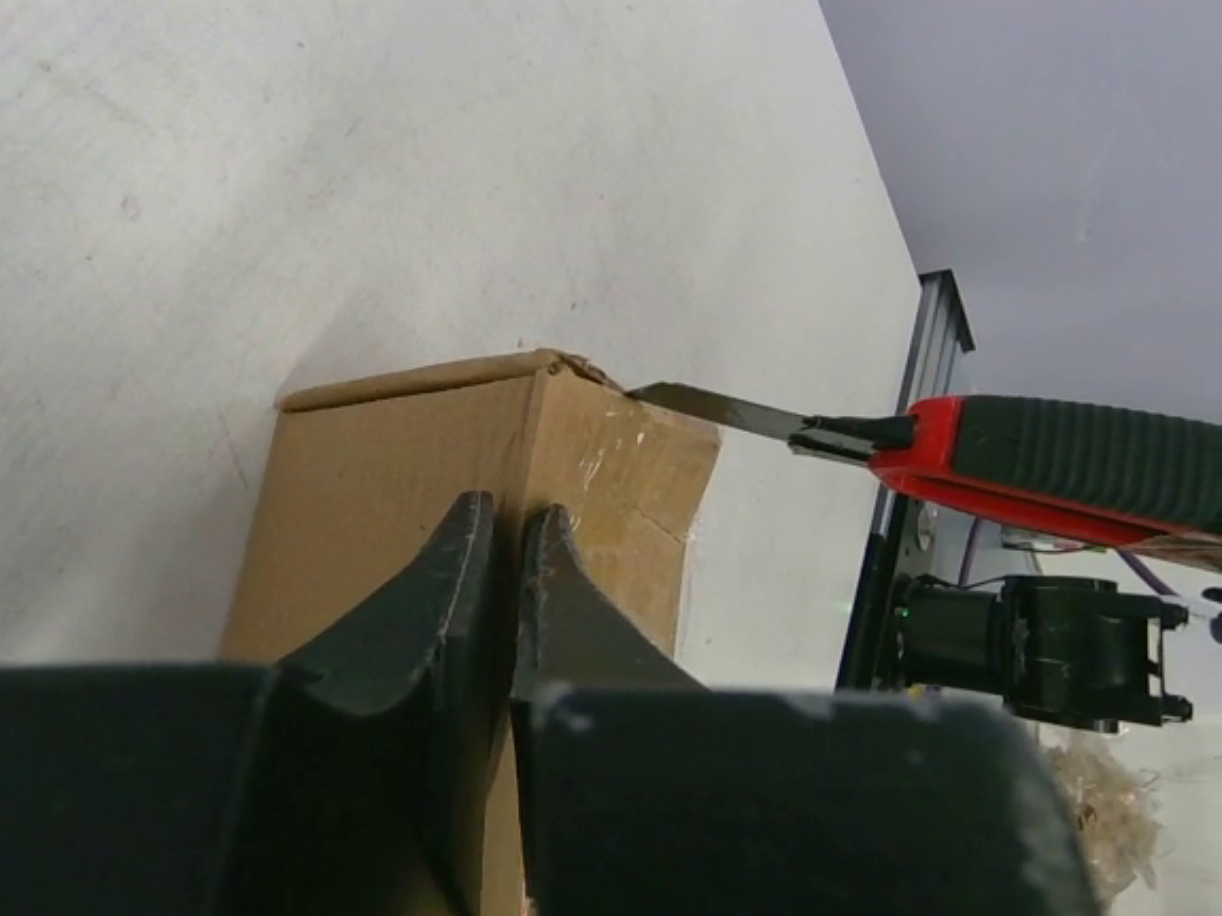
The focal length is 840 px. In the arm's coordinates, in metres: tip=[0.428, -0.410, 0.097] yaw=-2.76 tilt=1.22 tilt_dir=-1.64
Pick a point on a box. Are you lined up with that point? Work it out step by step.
Box: at (375, 455)
Spot straight below the gripper: (285, 518)
Gap right in the picture ~ -0.008 m (measured parallel to the ground, though from here the point appears right of the landing spot)
Gap up in the picture ~ 0.013 m
Picture right, in the arm's axes = (cos(yaw), sin(yaw)) = (cos(-2.76), sin(-2.76)) = (-0.928, -0.372)
Picture up, in the arm's axes = (-sin(yaw), cos(yaw)) = (0.372, -0.928)
Move = gap right * picture right + gap up * picture up = -0.008 * (-0.928, -0.372) + 0.013 * (0.372, -0.928) = (0.012, -0.009) m
New position = tip + move = (0.428, -0.410) + (0.012, -0.009) = (0.440, -0.419) m
Length of the move = sqrt(0.012**2 + (-0.009)**2) = 0.015 m
Lined up (within 0.02 m)? 0.015 < 0.02, so yes
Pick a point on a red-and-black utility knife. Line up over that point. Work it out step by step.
Red-and-black utility knife: at (1101, 477)
Spot straight below the gripper: (285, 518)
Gap right in the picture ~ 0.044 m
Gap up in the picture ~ 0.007 m
Picture right, in the arm's axes = (cos(yaw), sin(yaw)) = (cos(-2.76), sin(-2.76)) = (-0.928, -0.372)
Picture up, in the arm's axes = (-sin(yaw), cos(yaw)) = (0.372, -0.928)
Move = gap right * picture right + gap up * picture up = 0.044 * (-0.928, -0.372) + 0.007 * (0.372, -0.928) = (-0.038, -0.023) m
New position = tip + move = (0.428, -0.410) + (-0.038, -0.023) = (0.390, -0.433) m
Length of the move = sqrt((-0.038)**2 + (-0.023)**2) = 0.044 m
Lined up before moving (within 0.02 m)? 0.044 >= 0.02, so no
